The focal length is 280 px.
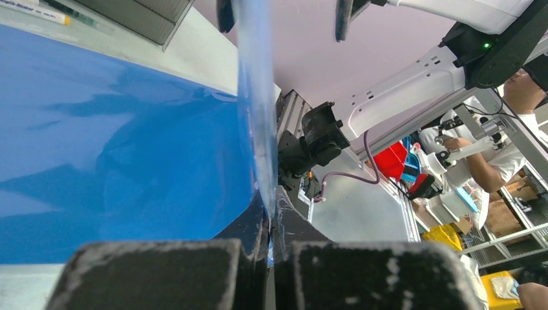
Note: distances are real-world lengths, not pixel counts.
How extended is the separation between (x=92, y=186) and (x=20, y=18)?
0.249 m

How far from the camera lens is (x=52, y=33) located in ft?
1.211

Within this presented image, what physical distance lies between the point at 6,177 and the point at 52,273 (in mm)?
99

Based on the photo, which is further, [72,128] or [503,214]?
[503,214]

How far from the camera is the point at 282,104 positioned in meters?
0.751

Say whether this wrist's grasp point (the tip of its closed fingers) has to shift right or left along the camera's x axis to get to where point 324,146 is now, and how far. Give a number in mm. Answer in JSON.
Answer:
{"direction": "right", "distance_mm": 85}

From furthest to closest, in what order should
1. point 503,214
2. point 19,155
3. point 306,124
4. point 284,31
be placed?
point 503,214 → point 284,31 → point 306,124 → point 19,155

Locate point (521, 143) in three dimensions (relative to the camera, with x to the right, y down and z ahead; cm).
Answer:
(70.4, -3.6, 78.5)

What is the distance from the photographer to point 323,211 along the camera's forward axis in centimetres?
58.3

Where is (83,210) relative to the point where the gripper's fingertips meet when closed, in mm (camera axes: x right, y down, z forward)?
(-193, 38, 130)

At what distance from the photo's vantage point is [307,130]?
1.641 feet

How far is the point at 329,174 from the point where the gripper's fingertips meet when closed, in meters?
0.540

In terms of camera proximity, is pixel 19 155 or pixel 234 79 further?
pixel 234 79

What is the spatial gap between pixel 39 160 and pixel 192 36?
0.427 metres

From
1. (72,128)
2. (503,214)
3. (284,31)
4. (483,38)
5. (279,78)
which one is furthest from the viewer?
(503,214)

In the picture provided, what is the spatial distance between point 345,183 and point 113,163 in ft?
1.796

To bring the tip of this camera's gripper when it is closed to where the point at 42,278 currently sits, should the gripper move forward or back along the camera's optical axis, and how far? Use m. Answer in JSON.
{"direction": "forward", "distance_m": 0.086}

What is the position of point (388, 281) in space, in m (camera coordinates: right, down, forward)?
(0.013, 0.014, 0.031)

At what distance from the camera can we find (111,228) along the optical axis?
0.946ft

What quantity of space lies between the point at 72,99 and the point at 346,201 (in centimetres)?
57.0

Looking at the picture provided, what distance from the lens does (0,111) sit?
0.279 meters

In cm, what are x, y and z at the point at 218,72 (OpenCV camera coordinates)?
(-12.2, -18.2, 59.9)

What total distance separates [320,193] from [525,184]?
3843 mm

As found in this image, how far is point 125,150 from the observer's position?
1.123ft

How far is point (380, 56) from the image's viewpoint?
713 mm

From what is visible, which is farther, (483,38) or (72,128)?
(483,38)

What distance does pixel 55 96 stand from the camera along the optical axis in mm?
322
